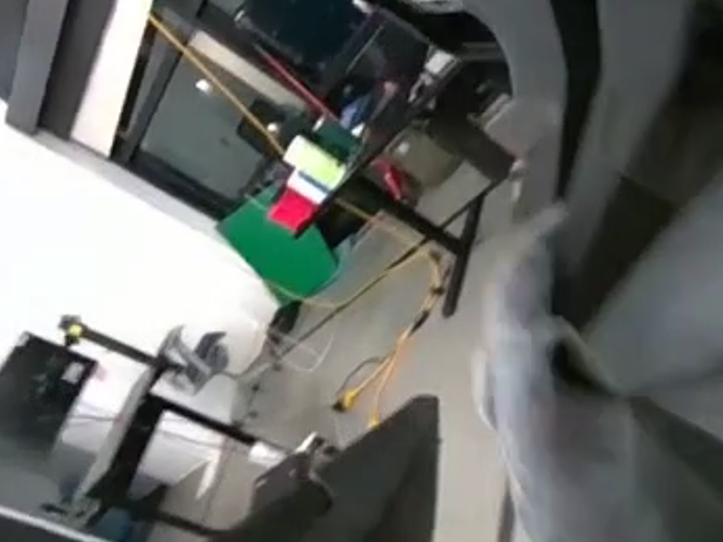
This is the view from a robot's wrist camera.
(1) what depth is the spot at column 192, row 351 at
Report lengths in metres. Number only.
Solution: 5.16
(2) Please tell me the depth of the spot at column 609, row 109 as seen from the camera. Report lengths in metres. Number only.
Solution: 0.14
(3) Which of the spot at column 276, row 467 and the spot at column 9, row 132 is at the greater distance from the camera?
Solution: spot at column 9, row 132
(4) Let me know the depth of the spot at column 48, row 274. Report lengths in metres. Number only.
Solution: 4.81
